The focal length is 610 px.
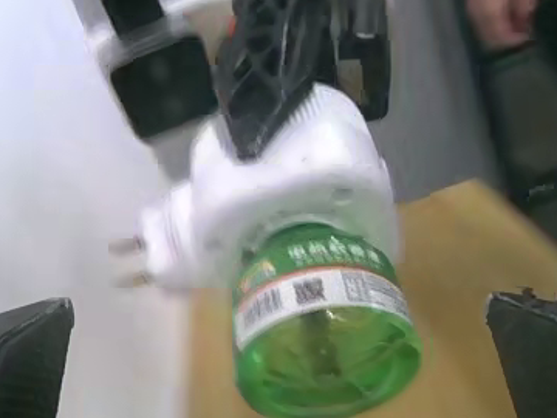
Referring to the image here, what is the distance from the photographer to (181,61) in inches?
9.68

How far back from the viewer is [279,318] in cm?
12.6

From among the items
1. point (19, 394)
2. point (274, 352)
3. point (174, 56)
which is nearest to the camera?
point (19, 394)

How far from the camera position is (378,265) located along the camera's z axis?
0.460 feet

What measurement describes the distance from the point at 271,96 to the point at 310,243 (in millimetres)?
43

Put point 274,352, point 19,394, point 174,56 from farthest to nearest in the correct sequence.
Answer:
point 174,56
point 274,352
point 19,394

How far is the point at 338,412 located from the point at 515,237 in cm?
42.0

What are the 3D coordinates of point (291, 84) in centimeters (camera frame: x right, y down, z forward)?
(0.3, -3.3, 16.7)

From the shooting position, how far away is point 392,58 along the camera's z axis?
232 mm

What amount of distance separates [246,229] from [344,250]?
27mm

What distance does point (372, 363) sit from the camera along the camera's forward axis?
5.38 inches

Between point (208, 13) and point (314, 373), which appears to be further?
point (208, 13)

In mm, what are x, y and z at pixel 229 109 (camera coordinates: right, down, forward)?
(-13, -26, 163)

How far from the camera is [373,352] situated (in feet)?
0.44

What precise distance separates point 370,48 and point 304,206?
87 mm

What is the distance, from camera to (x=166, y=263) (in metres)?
0.17

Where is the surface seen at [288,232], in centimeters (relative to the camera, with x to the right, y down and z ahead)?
(0.2, 0.6, 15.0)

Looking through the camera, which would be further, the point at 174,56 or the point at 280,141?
the point at 174,56

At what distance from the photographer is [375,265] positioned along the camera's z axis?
0.457ft

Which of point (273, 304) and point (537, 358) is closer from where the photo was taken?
point (537, 358)

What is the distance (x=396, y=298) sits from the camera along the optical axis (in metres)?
0.14

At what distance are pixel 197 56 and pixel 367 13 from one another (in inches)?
2.72

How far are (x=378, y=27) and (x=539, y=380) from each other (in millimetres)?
157
